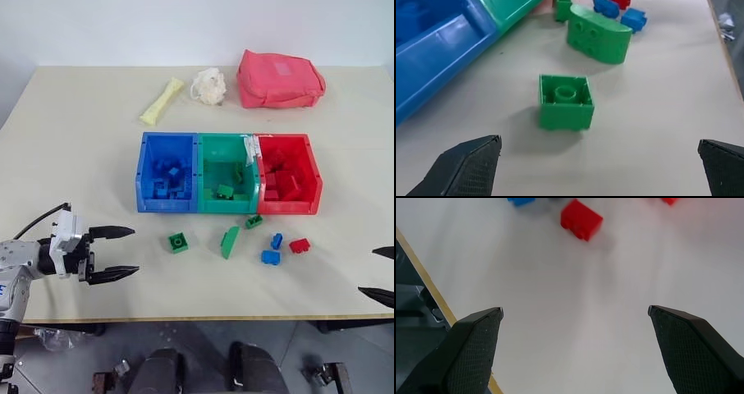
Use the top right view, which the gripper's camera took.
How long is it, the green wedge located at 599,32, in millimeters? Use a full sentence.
The length of the green wedge located at 599,32 is about 57 millimeters.
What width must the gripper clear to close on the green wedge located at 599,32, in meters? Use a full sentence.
The width of the green wedge located at 599,32 is 0.035 meters.
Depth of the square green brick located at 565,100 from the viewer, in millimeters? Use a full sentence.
The range from the camera to the square green brick located at 565,100 is 177 millimeters.
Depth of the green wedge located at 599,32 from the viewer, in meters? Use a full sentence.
The green wedge located at 599,32 sits 0.244 meters from the camera.
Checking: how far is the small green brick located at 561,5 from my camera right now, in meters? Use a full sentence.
Relative to the camera, the small green brick located at 561,5 sits at a depth of 0.289 meters.
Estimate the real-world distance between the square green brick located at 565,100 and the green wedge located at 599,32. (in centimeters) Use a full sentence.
The distance of the square green brick located at 565,100 from the green wedge located at 599,32 is about 9.5 centimeters.
